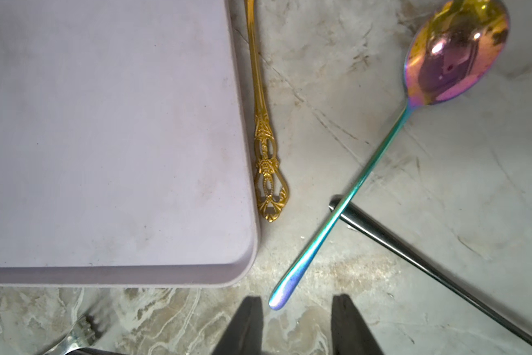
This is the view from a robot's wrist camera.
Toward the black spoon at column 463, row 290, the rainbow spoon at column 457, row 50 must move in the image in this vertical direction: down.
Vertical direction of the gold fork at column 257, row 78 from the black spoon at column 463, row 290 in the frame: up
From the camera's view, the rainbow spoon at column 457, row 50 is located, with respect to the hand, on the right.
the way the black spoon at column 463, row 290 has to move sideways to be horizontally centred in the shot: left.
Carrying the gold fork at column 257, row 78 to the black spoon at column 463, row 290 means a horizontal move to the right in the frame.
